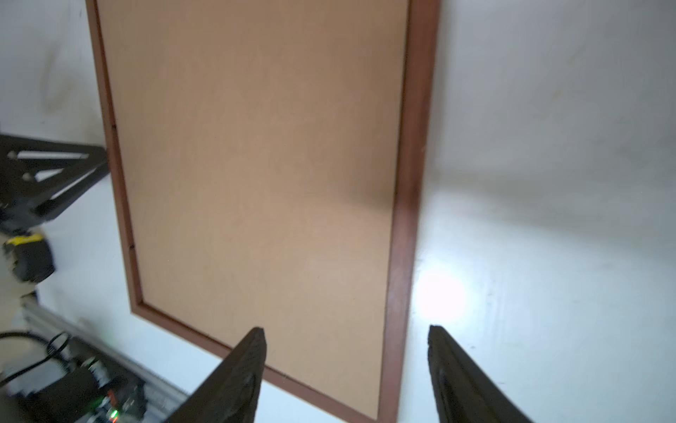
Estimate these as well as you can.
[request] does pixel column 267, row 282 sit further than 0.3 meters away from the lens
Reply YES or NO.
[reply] NO
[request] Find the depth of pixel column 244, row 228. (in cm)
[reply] That's 21.2 centimeters.
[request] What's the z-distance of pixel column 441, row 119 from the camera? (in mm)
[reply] Somewhere near 142 millimeters.
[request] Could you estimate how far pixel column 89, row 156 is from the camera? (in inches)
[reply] Its depth is about 10.1 inches.
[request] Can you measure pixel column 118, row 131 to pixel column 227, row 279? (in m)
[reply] Roughly 0.202 meters.
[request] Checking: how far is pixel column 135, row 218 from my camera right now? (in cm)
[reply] Looks like 27.5 centimeters.
